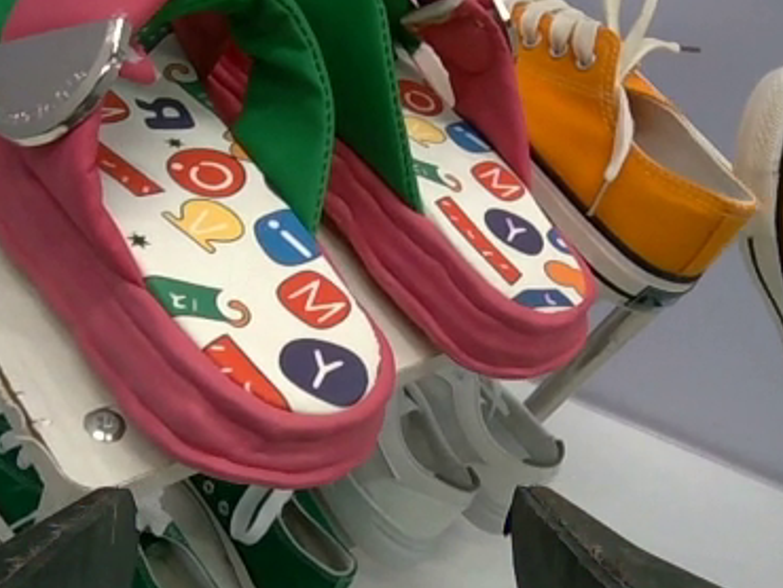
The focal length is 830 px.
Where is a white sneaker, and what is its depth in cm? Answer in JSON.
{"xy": [492, 432], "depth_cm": 61.4}
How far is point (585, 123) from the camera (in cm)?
36.9
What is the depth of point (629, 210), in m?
0.358
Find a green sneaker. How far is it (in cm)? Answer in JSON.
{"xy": [295, 574], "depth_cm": 49.6}
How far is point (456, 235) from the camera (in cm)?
29.7
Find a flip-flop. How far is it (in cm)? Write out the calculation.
Location: (159, 231)
Edges: (31, 280), (325, 74)
Size in pixels = √((325 − 31)² + (280 − 74)²) = 359 px
Real size ≈ 11.3 cm
Depth = focal length × real size ÷ size in pixels = 830 × 11.3 ÷ 359 = 26.1 cm
